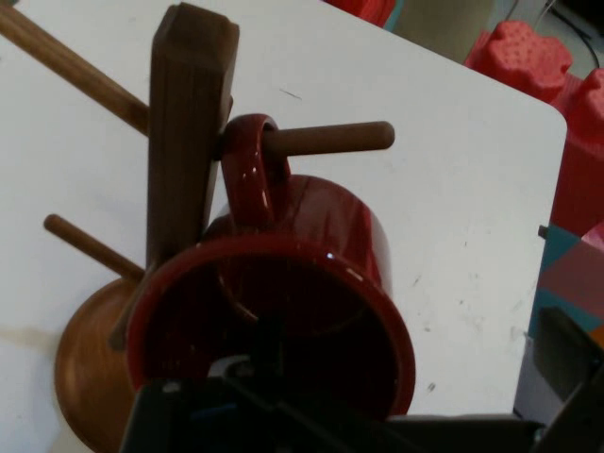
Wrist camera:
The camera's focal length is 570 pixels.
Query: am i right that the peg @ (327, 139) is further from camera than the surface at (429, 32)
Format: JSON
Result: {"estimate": false}
